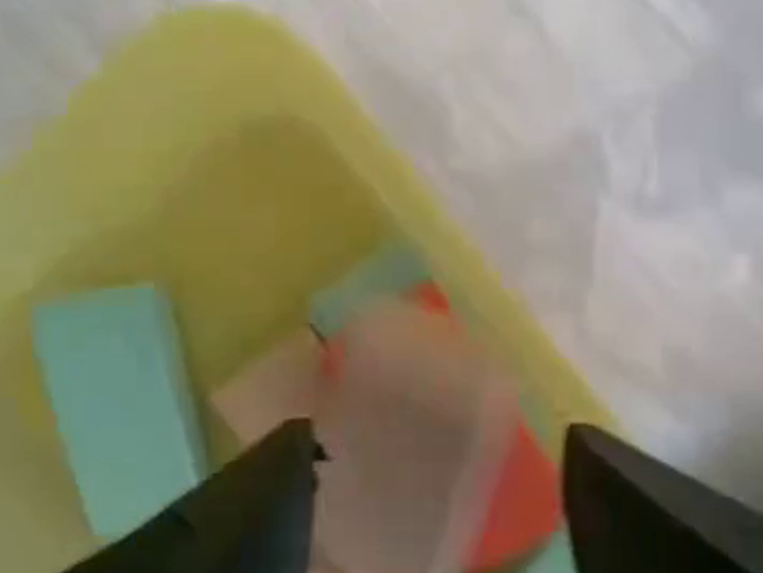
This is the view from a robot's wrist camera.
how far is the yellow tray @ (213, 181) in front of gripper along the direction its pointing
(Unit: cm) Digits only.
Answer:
7.9
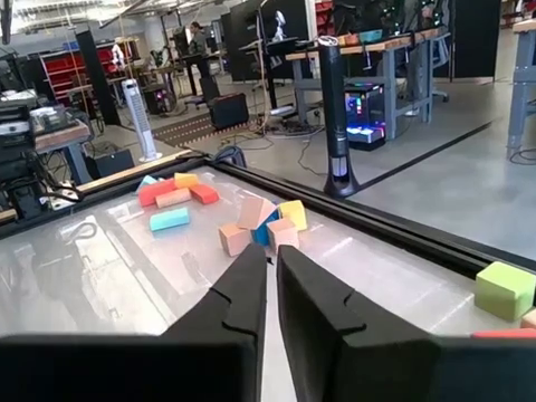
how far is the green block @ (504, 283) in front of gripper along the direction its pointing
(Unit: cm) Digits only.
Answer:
14.7
